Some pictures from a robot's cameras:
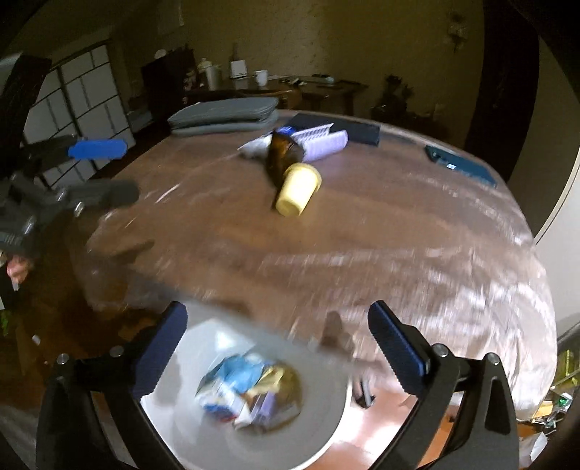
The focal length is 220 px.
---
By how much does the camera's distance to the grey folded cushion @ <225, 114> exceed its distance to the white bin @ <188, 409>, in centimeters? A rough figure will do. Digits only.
23

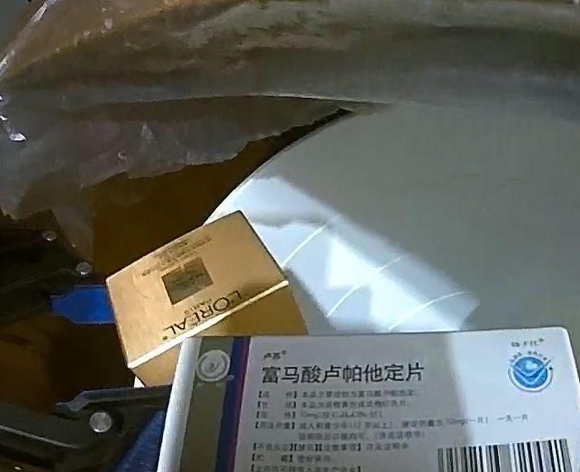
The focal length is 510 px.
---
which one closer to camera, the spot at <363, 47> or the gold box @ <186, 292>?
spot at <363, 47>

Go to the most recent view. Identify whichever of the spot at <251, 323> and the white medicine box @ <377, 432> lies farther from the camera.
spot at <251, 323>

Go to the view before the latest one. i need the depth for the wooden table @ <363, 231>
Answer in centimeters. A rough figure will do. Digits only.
19

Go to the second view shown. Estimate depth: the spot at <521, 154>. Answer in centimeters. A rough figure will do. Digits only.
20

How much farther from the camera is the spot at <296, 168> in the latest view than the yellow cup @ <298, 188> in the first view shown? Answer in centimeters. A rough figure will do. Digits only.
7

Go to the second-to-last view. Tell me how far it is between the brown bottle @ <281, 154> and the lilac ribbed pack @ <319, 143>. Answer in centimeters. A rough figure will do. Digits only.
7

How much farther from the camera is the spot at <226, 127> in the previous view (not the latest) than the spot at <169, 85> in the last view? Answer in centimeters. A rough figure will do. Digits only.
19

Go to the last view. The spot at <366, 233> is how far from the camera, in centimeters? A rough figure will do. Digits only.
27

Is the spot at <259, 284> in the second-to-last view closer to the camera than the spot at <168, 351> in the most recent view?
no

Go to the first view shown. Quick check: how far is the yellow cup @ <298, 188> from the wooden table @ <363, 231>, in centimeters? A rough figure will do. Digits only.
7

